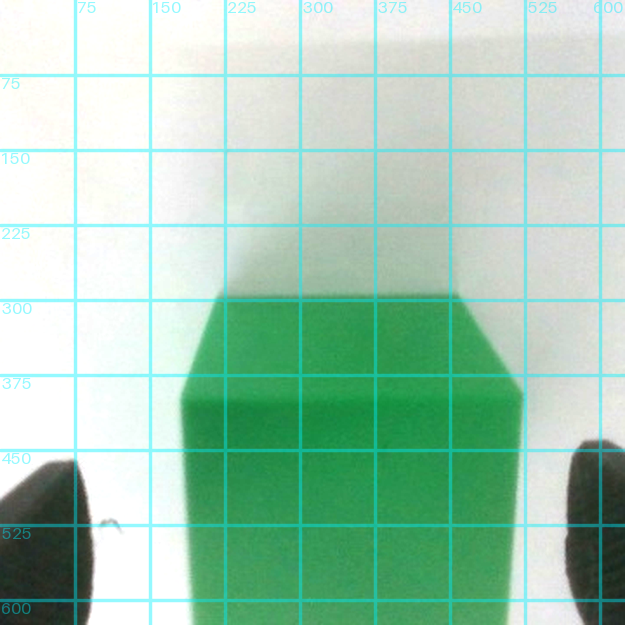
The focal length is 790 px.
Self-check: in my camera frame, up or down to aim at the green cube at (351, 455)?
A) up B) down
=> A)
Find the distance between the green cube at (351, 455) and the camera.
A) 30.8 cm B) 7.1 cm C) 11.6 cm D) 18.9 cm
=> C)
